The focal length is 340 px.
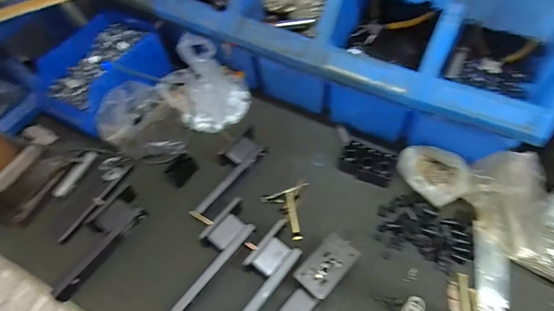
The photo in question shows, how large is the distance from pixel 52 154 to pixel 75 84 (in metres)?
0.159

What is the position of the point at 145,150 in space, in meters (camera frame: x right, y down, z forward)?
(-0.240, -0.010, 0.635)

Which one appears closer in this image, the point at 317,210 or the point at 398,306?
the point at 398,306

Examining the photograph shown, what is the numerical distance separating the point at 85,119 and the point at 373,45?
530mm

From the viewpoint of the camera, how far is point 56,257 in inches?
22.57

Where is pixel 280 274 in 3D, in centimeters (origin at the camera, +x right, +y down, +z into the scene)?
(0.5, 16.8, 47.6)

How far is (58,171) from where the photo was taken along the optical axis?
2.032 ft

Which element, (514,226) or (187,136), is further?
(187,136)

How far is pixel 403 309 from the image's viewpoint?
46.4cm

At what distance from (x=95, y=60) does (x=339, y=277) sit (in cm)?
64.0

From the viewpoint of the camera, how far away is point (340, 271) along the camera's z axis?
0.453 metres

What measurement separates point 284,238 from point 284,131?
0.219 m

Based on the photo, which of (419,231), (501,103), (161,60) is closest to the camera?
(501,103)

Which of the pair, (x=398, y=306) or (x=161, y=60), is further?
(x=161, y=60)

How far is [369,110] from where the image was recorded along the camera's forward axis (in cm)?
61.0

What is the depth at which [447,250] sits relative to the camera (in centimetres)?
49.8

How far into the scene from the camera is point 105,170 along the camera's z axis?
622 mm

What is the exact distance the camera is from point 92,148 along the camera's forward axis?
65.3cm

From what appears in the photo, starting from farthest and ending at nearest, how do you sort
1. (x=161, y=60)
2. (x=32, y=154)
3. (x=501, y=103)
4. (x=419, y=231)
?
(x=161, y=60) → (x=32, y=154) → (x=419, y=231) → (x=501, y=103)

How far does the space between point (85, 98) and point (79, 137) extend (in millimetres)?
84

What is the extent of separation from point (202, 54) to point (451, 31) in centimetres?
40.3

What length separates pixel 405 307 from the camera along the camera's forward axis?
1.529 feet

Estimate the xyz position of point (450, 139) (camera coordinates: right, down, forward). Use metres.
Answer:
(0.287, -0.026, 0.551)
